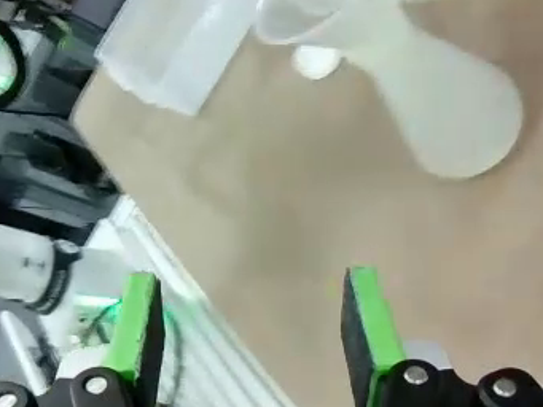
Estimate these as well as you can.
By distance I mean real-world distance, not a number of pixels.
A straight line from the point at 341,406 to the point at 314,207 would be nineteen centimetres long.
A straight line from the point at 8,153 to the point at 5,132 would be forty-six centimetres long.
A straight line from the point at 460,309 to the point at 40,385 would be eighty centimetres long.
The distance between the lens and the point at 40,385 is ninety-five centimetres.
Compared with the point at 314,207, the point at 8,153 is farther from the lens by one hundred fifty-eight centimetres.
